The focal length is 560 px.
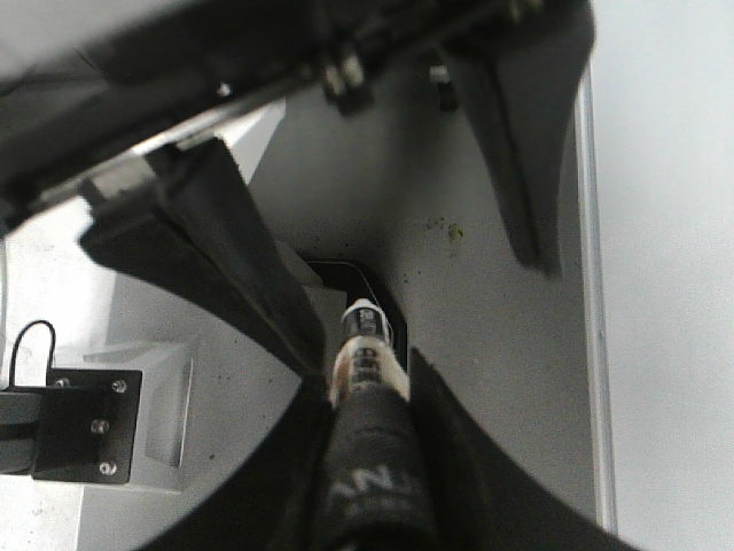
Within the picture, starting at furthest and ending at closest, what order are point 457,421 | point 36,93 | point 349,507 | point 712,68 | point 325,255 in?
point 325,255, point 712,68, point 36,93, point 457,421, point 349,507

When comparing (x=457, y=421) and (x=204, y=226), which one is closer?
(x=457, y=421)

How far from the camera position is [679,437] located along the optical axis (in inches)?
13.71

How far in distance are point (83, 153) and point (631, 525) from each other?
0.39 m

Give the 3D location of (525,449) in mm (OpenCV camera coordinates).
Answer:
(285, 328, 998)

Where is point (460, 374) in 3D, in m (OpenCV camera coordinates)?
(0.179, 0.207, 1.042)

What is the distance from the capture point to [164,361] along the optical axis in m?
0.42

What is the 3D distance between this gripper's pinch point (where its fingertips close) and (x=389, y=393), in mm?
18

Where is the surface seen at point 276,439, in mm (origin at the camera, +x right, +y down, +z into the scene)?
(-14, 28, 89)

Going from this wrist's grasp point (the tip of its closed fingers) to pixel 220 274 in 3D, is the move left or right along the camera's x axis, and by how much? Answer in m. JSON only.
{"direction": "left", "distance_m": 0.037}

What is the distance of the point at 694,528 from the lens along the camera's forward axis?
33.0cm

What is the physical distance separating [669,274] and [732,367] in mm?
70

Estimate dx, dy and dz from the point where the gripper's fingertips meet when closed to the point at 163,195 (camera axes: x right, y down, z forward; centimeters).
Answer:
(-4.6, -4.6, 0.6)

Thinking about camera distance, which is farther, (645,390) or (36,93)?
(645,390)

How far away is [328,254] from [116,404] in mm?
803

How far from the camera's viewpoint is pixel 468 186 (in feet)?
3.69

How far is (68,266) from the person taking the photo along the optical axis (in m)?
0.46

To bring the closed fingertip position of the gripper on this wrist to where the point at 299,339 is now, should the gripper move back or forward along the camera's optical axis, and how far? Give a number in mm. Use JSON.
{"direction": "forward", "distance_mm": 40}

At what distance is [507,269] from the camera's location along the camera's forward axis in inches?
42.30

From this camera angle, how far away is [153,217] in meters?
0.12

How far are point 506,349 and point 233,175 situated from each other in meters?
0.97

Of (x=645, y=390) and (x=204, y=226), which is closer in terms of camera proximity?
(x=204, y=226)

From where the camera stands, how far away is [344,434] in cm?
8.7

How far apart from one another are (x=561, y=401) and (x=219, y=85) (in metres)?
1.02

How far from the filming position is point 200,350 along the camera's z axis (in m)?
0.55

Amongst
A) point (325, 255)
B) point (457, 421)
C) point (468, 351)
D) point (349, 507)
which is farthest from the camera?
point (325, 255)

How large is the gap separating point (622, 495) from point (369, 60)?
14.81 inches
